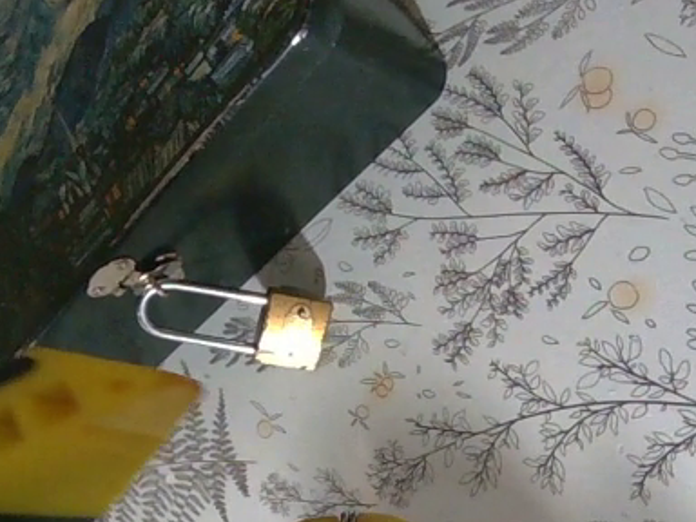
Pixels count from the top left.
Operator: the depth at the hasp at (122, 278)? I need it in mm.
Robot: Roughly 248 mm.
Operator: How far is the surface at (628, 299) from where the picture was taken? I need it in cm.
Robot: Roughly 22.3 cm.
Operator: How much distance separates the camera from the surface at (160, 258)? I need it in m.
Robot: Roughly 0.254 m.
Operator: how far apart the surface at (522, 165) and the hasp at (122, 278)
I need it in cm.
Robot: Roughly 14.4 cm.
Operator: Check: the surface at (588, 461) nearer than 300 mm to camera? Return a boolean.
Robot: True
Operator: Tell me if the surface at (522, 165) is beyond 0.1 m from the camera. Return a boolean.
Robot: True
